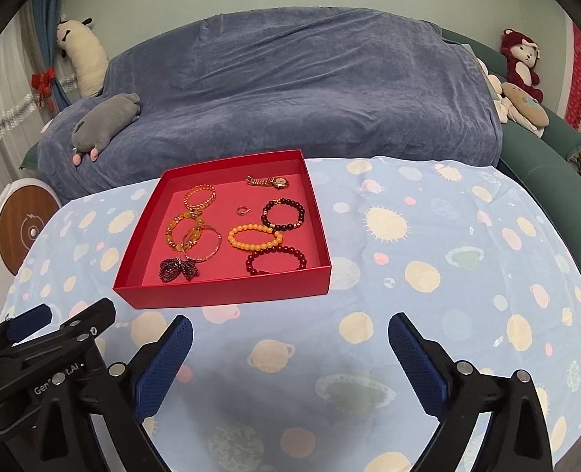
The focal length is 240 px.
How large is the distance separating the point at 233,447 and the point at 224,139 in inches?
33.17

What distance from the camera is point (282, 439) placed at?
15.2 cm

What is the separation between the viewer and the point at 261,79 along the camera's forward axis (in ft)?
3.142

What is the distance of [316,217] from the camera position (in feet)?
0.897

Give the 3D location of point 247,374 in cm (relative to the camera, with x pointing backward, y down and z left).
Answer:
(-19.7, 12.7, 4.0)

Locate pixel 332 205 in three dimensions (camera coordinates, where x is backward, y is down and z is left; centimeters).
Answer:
(-34.9, -4.4, -6.1)

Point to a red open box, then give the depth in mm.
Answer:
(227, 293), 231 mm

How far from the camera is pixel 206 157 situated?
2.650 feet

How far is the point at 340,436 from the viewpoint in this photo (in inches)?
5.90

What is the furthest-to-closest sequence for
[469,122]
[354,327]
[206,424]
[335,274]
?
[469,122]
[335,274]
[354,327]
[206,424]

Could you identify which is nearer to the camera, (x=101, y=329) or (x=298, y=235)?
(x=101, y=329)

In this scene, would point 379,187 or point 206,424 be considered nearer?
point 206,424

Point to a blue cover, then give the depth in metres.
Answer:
(290, 85), 0.938 metres

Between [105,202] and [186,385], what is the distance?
1.505ft

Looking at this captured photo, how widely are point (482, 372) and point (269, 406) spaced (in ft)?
0.721

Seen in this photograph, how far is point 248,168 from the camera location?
0.392 meters

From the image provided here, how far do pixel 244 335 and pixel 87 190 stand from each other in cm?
111.8

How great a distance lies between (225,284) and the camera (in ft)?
0.716

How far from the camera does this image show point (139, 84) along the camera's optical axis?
1016 millimetres
